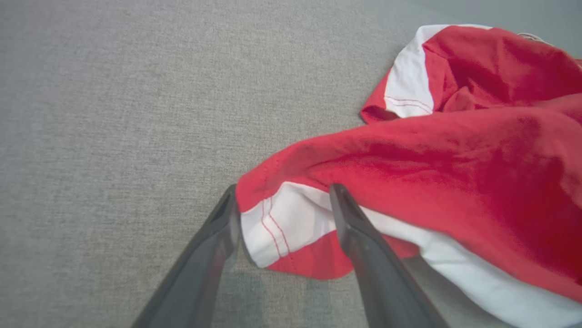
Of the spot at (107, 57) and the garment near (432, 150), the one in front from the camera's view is the garment near (432, 150).
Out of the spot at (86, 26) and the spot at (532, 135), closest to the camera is the spot at (532, 135).
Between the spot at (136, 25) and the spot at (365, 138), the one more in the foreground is the spot at (365, 138).
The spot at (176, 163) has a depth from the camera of 12.9 cm.
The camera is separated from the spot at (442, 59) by 19.1 cm.
